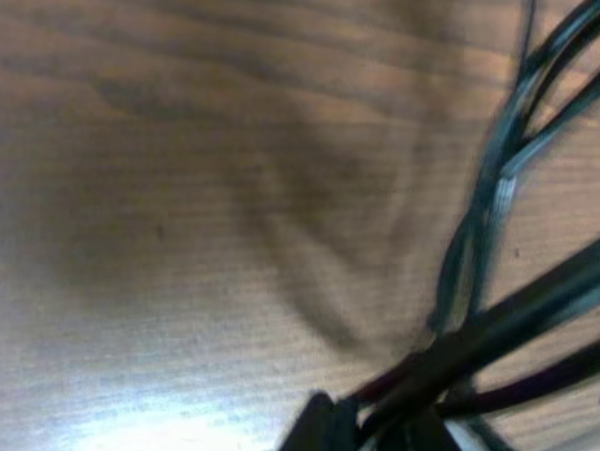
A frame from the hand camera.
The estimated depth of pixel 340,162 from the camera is 19 cm.
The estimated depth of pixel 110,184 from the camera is 17 cm.
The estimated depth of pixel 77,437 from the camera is 16 cm.
